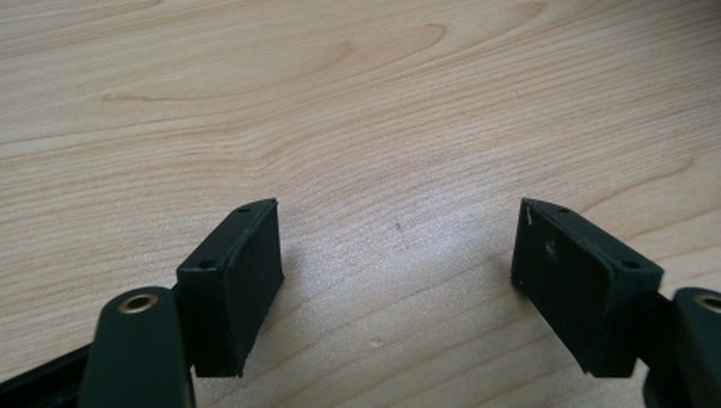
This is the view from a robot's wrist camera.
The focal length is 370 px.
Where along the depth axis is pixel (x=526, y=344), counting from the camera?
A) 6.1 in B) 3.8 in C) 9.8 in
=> B
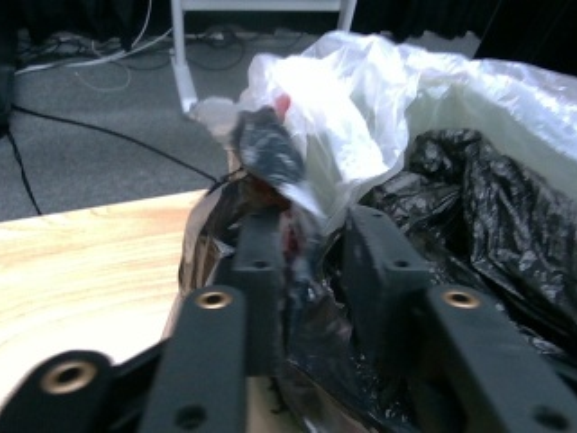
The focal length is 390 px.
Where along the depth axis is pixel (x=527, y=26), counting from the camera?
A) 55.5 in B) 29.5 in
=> A
